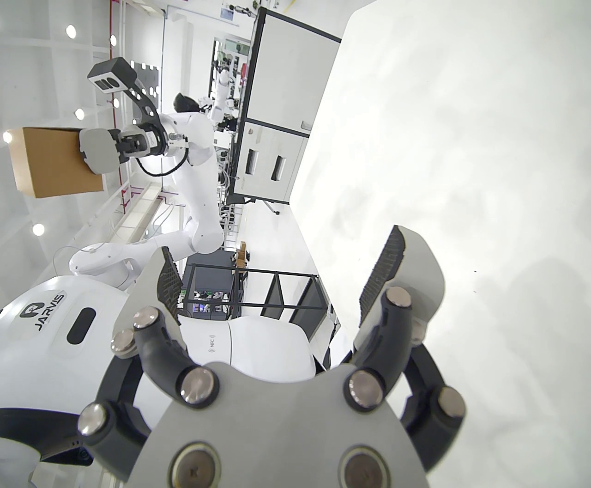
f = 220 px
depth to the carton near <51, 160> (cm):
24.9
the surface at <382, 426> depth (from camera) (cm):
5.0
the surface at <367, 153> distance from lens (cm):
43.6
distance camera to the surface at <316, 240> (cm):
59.3
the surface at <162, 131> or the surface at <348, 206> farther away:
surface at <348, 206>
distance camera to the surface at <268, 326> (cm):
53.3
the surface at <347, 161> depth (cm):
50.0
